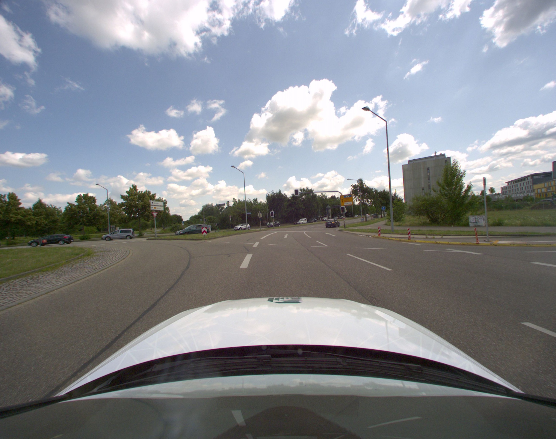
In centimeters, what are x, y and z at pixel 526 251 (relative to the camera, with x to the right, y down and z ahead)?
(850, 116, 723)

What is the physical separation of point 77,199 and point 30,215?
8819mm

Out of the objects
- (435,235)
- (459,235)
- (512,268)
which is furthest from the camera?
(435,235)

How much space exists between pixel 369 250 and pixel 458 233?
8464mm

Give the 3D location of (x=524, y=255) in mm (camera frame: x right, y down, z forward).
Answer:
(7797, 1190, 6675)

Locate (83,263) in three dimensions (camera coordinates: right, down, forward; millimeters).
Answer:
(-8280, 1885, 8702)

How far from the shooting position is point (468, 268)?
17.9 feet

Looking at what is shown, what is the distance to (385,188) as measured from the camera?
245 feet

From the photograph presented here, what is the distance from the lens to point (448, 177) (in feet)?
69.0

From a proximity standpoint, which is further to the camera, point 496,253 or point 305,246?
point 305,246

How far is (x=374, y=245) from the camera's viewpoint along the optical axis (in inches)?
423

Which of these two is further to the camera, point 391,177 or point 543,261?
point 391,177

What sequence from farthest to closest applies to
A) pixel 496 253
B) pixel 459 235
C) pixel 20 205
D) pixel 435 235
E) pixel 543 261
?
1. pixel 20 205
2. pixel 435 235
3. pixel 459 235
4. pixel 496 253
5. pixel 543 261

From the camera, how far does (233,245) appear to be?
44.3ft

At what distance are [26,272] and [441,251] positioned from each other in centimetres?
1469

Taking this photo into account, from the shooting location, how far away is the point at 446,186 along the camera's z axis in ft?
71.2

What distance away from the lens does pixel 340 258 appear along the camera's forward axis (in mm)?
7580

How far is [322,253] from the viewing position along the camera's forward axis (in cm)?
883

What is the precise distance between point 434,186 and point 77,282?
90.7 ft

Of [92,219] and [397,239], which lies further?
[92,219]

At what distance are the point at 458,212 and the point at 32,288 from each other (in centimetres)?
2832

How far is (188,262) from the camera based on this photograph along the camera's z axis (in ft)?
27.6

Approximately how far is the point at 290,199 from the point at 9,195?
6237 cm
